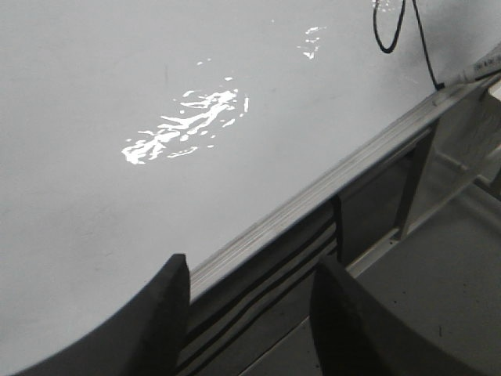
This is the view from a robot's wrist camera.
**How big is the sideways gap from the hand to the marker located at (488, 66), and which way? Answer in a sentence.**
The off-center distance of the marker located at (488, 66) from the gripper centerline is 8.2 in right.

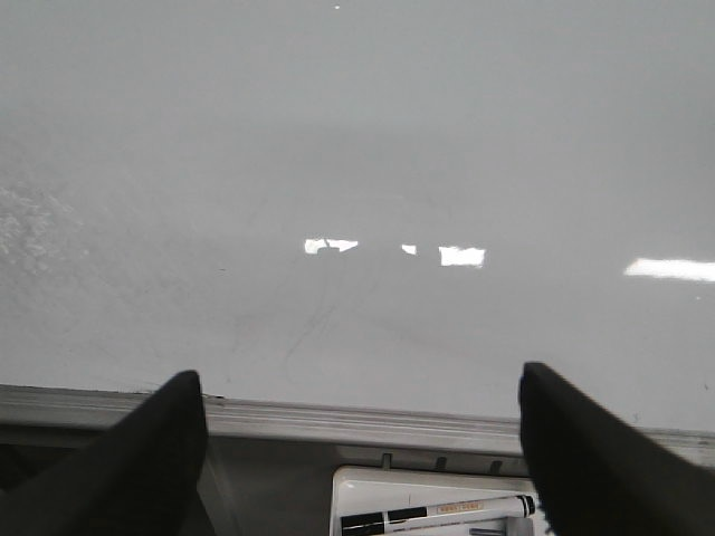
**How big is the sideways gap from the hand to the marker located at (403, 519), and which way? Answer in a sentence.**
The off-center distance of the marker located at (403, 519) from the gripper centerline is 1.3 in right.

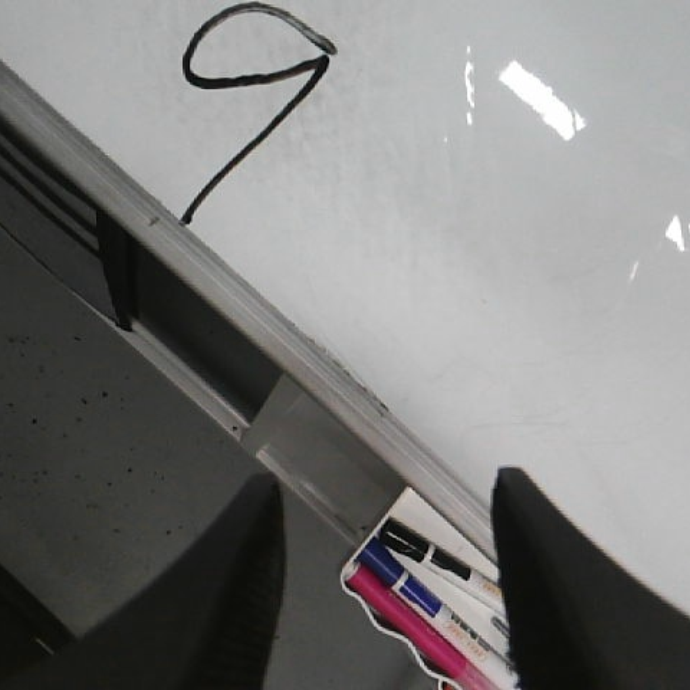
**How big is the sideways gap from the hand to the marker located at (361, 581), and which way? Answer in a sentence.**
The off-center distance of the marker located at (361, 581) from the gripper centerline is 0.6 in left.

